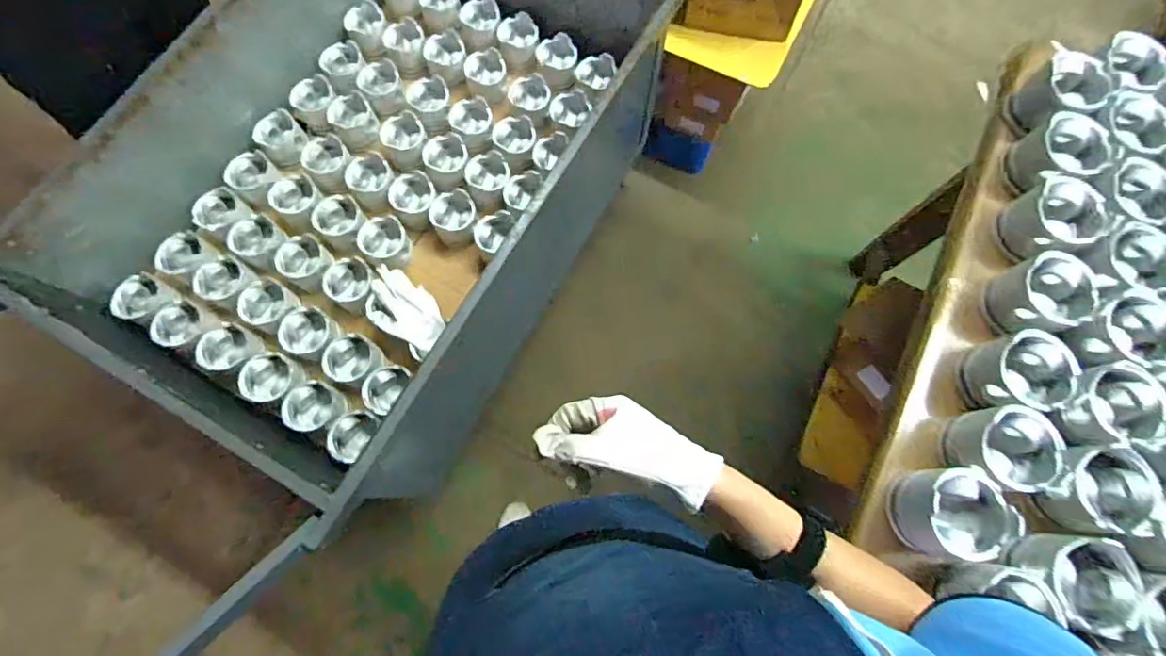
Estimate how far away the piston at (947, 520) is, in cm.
61.2
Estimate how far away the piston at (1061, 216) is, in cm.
70.7
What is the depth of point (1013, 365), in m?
0.615
